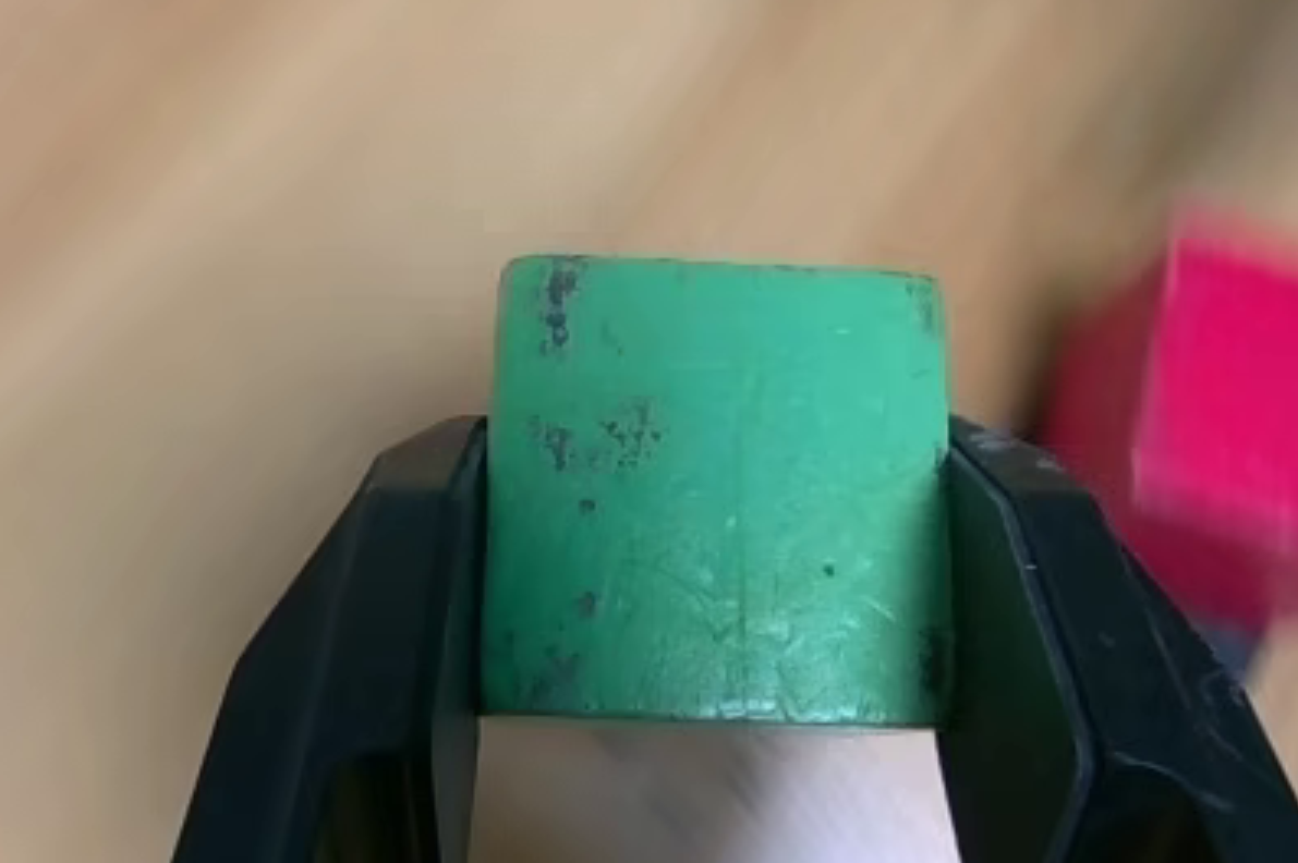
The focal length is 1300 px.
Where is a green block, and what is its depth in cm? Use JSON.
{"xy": [717, 436], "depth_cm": 11.0}
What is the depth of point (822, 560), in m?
0.108
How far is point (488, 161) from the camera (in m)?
0.217
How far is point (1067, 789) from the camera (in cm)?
8.0
